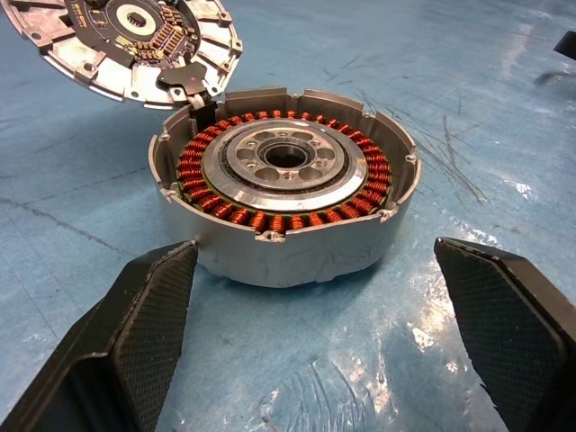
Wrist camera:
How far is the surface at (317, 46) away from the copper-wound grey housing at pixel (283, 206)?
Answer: 0.248m
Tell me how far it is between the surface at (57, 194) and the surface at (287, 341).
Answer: 0.116m
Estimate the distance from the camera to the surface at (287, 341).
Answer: 0.107m
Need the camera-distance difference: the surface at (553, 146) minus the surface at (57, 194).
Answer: 0.061m
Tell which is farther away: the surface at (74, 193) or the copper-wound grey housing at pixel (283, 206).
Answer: the surface at (74, 193)
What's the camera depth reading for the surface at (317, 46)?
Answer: 0.310m
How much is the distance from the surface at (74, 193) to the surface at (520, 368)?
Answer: 0.164m
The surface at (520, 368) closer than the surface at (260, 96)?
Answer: yes
